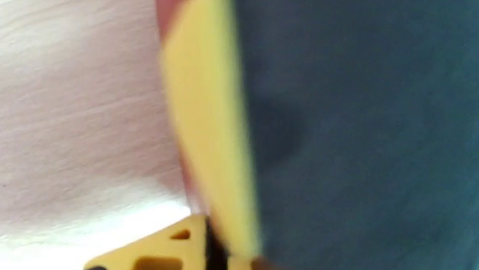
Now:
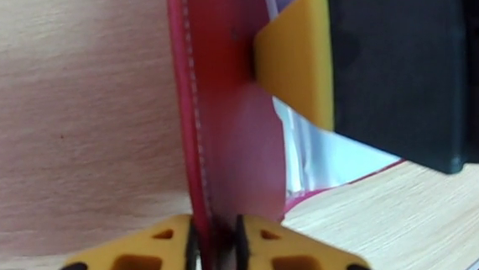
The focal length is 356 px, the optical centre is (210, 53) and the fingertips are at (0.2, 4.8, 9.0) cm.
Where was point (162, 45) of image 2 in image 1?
[70, 103]
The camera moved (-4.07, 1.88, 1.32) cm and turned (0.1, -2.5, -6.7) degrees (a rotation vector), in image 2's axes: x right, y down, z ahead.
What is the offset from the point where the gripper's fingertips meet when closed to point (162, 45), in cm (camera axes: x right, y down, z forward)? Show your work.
Same point in image 1: (70, 103)
Lens distortion: too large to triangulate
Depth ~ 14.2 cm
Right of the camera = (x - centre x) * depth / focal length = (162 - 210) * 14.2 / 356 = -1.9 cm
Down from the camera = (y - centre y) * depth / focal length = (45 - 53) * 14.2 / 356 = -0.3 cm
From the fingertips = (right, down, depth) - fingertips = (-1.9, -0.3, 14.2) - (0.2, 4.8, 9.0) = (-2.1, -5.1, 5.2) cm
Between the fingers? no
